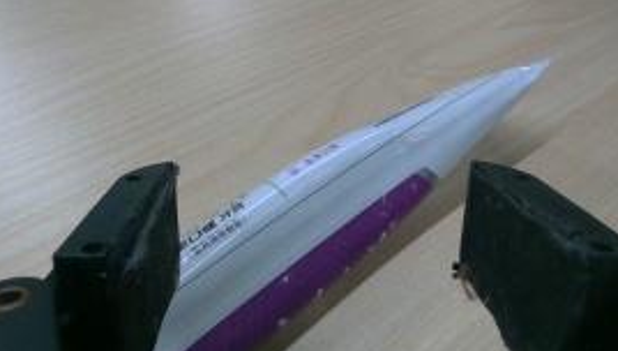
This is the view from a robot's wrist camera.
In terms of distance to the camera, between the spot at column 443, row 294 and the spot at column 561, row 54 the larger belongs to the spot at column 561, row 54.
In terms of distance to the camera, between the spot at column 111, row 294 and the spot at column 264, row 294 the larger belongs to the spot at column 264, row 294.
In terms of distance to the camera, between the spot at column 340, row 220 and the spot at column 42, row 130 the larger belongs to the spot at column 42, row 130.
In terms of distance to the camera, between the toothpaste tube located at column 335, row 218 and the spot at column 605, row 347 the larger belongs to the toothpaste tube located at column 335, row 218.
